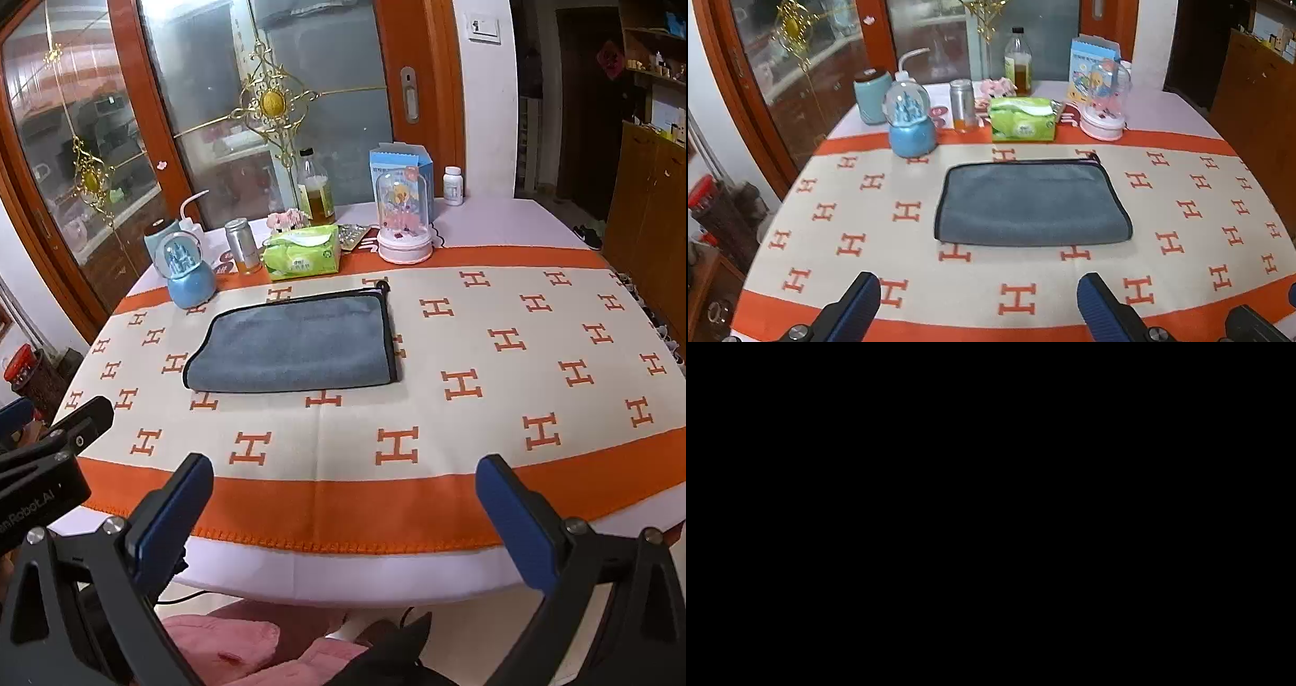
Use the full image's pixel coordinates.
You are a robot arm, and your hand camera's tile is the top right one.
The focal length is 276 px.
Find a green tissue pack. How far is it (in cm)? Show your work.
Pixel: (1021, 120)
Opposite edges: (989, 120), (1057, 119)
Span in pixels = √((1057 − 989)² + (120 − 119)²) = 68 px
Physical span ≈ 13.9 cm
Distance from the camera = focal length × physical span / span in pixels = 276 × 13.9 / 68 = 56.4 cm
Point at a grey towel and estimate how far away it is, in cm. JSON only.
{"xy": [1032, 203], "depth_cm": 43.6}
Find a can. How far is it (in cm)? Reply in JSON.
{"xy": [962, 106], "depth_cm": 57.4}
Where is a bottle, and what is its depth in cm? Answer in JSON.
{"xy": [1016, 63], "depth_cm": 65.7}
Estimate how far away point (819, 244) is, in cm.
42.1
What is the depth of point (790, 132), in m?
1.070
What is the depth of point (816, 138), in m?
1.097
